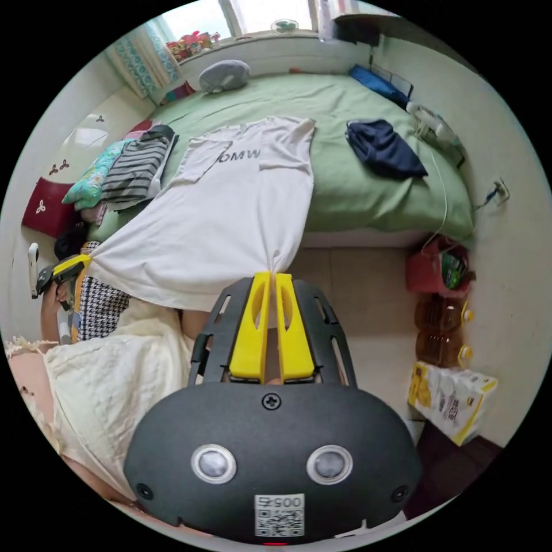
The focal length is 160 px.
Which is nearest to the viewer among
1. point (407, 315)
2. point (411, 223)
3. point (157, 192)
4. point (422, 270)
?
point (411, 223)

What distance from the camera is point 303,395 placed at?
47mm

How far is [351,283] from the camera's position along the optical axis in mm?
867

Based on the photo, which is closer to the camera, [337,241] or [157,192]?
[157,192]

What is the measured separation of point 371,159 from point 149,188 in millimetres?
814

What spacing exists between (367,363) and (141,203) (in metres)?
1.39

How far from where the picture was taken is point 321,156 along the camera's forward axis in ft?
1.42

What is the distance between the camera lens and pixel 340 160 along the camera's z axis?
0.42 metres

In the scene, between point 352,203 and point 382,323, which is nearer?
point 352,203

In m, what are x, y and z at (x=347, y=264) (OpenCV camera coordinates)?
(0.404, -0.087, 0.887)

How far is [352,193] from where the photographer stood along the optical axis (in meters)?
0.41

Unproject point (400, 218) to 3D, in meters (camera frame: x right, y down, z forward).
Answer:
(0.399, -0.198, 0.411)

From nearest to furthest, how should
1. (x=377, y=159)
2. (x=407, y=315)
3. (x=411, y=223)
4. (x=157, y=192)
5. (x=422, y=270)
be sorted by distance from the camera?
(x=377, y=159) < (x=411, y=223) < (x=157, y=192) < (x=422, y=270) < (x=407, y=315)

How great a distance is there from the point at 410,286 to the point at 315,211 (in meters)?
0.80

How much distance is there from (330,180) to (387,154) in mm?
246

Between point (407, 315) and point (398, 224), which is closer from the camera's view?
point (398, 224)

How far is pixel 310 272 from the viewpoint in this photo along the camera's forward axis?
2.969 ft

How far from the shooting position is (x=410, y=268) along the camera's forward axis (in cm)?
77.3

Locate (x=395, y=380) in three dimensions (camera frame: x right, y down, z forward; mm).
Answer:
(751, 645, 730)

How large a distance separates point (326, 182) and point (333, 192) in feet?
0.12

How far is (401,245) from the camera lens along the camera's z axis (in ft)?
2.60

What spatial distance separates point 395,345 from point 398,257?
1.795 feet

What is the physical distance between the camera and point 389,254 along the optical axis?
86.3cm
